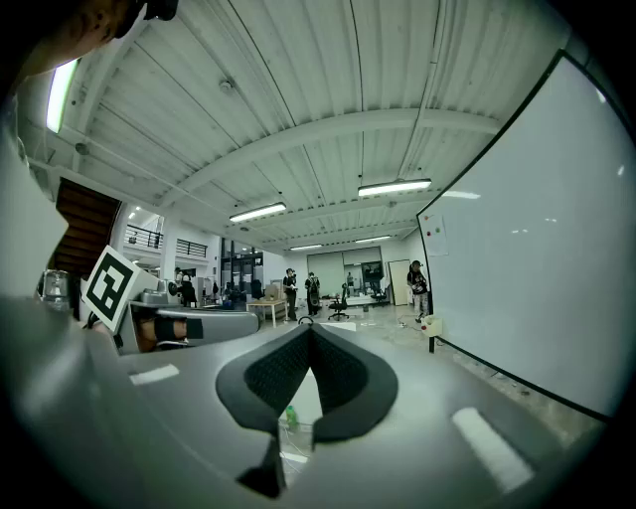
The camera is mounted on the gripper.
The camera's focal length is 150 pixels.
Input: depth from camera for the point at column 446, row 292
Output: around 75 centimetres
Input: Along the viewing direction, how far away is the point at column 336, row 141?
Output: around 166 centimetres
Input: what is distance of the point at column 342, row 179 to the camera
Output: around 245 centimetres
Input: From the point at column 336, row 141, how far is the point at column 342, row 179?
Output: around 83 centimetres
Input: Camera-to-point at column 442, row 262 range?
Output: around 78 centimetres
